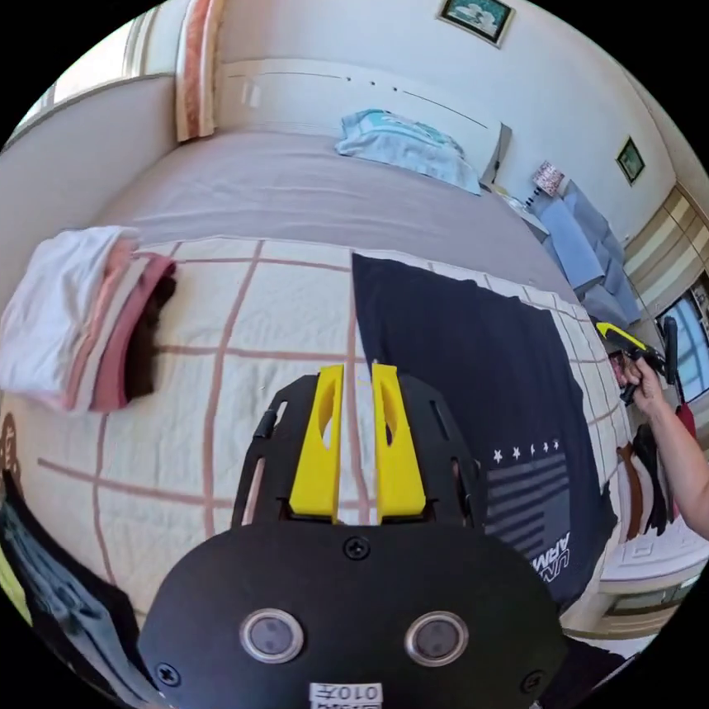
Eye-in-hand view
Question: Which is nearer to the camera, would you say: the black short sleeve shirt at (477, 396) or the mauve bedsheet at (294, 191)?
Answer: The black short sleeve shirt is nearer the lens.

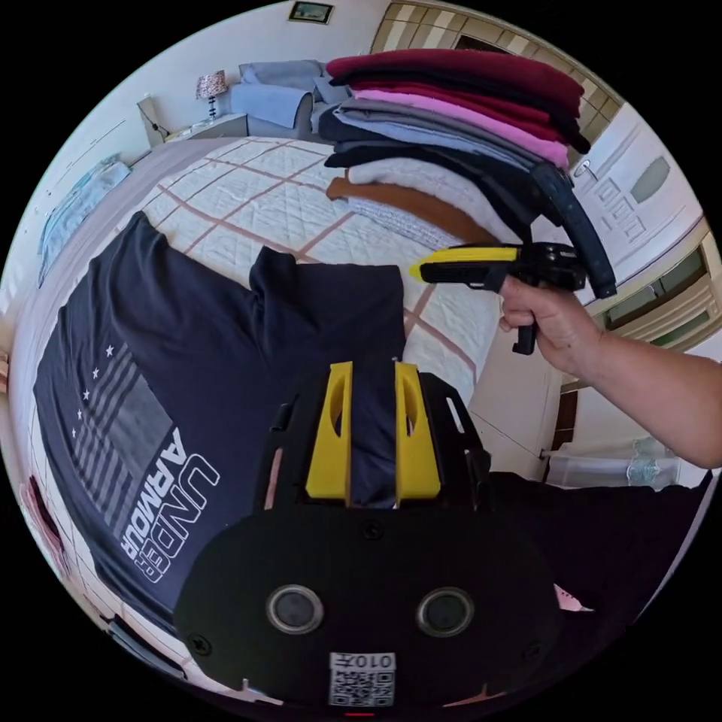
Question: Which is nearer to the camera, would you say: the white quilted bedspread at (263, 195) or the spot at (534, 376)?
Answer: The white quilted bedspread at (263, 195) is nearer the lens.

